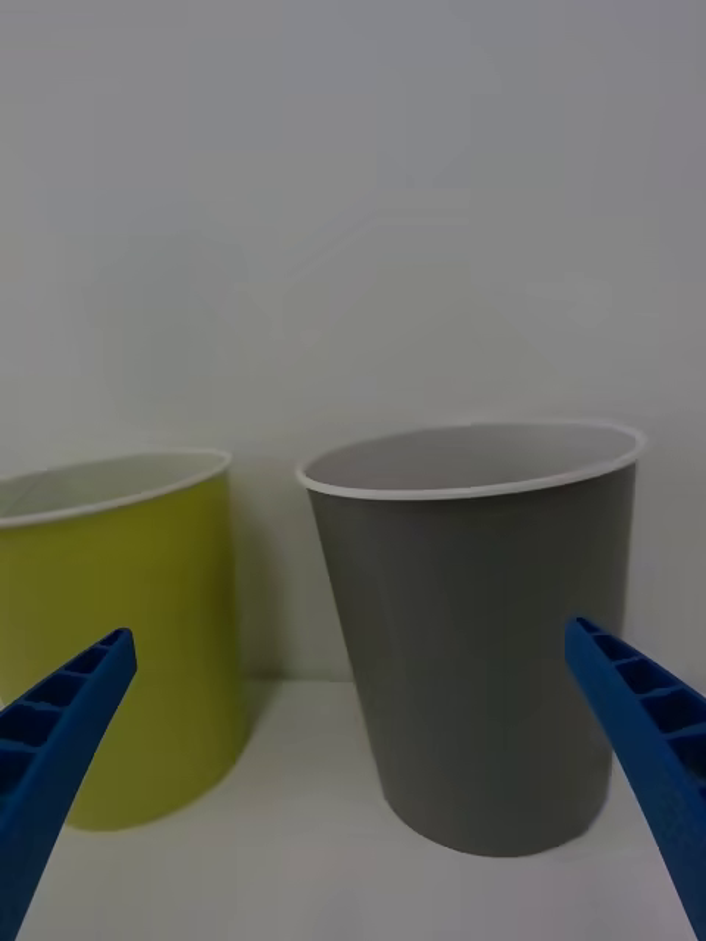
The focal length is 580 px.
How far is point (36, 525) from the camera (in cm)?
31.9
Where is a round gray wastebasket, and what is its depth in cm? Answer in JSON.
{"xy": [486, 662], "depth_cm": 30.1}
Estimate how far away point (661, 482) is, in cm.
42.3
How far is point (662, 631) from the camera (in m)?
0.46
